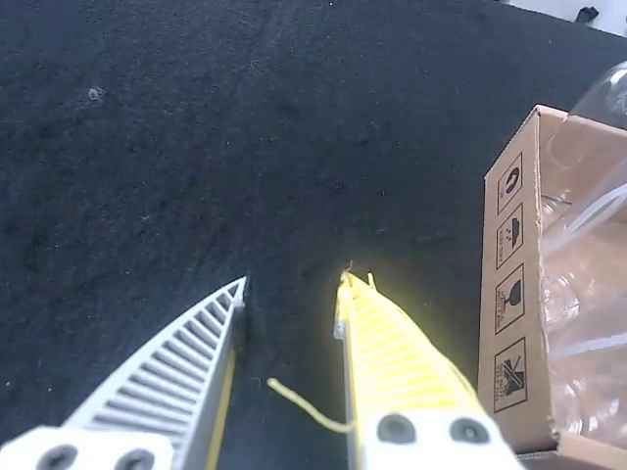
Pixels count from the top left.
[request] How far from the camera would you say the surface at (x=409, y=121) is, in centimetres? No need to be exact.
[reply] 29 centimetres, roughly.
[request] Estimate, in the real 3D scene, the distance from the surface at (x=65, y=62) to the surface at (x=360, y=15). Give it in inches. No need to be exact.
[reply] Approximately 9 inches.
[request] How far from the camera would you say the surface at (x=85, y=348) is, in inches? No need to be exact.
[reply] 7 inches or so.
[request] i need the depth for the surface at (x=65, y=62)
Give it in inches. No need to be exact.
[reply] 12 inches from the camera.
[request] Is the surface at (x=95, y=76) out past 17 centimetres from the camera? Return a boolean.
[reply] True
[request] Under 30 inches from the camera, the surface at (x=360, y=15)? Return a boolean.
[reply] True
